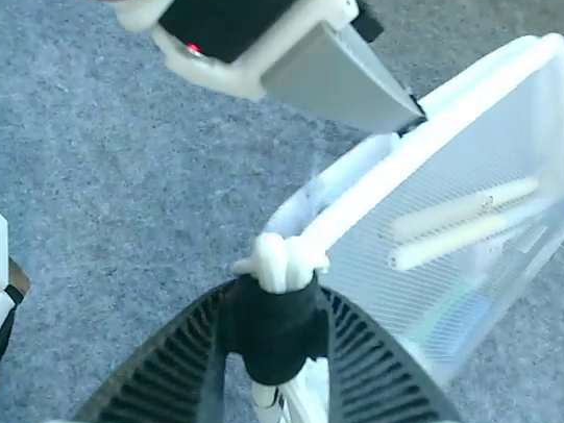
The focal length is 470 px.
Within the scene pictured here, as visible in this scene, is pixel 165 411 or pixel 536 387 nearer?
pixel 165 411

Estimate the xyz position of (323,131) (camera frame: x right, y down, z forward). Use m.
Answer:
(0.028, -0.054, 0.316)

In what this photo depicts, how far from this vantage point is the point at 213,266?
0.860 ft

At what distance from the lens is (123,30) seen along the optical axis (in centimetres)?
35.0

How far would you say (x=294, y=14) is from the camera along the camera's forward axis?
124 mm

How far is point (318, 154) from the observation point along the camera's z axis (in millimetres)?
305

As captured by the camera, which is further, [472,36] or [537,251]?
[472,36]

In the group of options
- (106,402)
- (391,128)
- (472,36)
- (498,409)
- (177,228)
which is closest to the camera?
(106,402)

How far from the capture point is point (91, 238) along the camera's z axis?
26.7cm

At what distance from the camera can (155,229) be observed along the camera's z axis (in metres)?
0.271

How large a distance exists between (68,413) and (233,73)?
17.8 cm

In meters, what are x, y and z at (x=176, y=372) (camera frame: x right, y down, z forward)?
(-0.020, 0.031, 0.093)

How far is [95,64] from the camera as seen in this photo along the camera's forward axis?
1.089ft

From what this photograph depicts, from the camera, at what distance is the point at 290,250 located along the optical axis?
112 millimetres

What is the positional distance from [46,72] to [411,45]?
0.267 metres

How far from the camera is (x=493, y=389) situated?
239 millimetres

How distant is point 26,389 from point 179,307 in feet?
0.251

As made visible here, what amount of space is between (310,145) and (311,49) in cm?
18.0

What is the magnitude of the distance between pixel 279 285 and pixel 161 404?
37 mm

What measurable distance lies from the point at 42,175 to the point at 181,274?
4.21 inches

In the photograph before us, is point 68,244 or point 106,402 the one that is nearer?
point 106,402

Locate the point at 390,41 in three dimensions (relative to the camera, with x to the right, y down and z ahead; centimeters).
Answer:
(8.6, -13.5, 36.8)

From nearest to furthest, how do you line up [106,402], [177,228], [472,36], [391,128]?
[106,402] → [391,128] → [177,228] → [472,36]
